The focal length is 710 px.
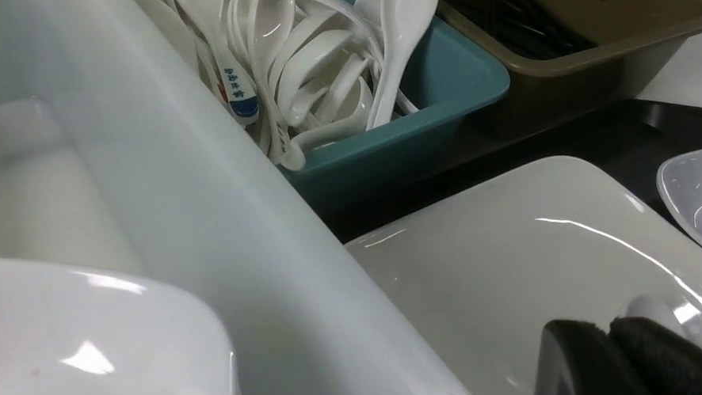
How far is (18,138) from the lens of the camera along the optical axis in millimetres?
502

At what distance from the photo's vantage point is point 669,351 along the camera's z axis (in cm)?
10.4

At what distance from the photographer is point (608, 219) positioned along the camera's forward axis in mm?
486

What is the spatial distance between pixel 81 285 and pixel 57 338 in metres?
0.02

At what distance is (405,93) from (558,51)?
19.3 cm

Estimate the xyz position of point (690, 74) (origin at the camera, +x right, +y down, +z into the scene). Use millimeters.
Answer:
(324, -118, 700)

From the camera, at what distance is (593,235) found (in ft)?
1.58

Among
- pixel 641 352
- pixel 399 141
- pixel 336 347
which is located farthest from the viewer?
pixel 399 141

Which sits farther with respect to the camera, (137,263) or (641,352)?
(137,263)

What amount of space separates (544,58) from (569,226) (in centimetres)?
20.7

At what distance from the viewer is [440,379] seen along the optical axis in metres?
0.23

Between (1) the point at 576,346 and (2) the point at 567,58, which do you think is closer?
(1) the point at 576,346

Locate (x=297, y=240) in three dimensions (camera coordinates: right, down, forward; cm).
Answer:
(-2.0, 1.6, 26.8)

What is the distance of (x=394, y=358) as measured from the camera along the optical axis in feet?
0.77

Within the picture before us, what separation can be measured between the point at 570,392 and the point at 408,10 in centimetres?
42.5

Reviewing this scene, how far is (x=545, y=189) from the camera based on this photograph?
50.2 cm

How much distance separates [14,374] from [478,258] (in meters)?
0.30

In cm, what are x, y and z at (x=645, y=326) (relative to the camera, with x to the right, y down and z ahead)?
(4.5, 2.0, 11.2)

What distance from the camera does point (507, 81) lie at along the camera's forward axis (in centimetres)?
46.3

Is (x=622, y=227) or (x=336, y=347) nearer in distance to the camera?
(x=336, y=347)

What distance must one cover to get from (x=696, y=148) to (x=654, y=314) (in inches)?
8.28

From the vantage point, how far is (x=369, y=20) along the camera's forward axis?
503 mm

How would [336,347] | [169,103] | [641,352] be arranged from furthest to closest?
[169,103] > [336,347] > [641,352]
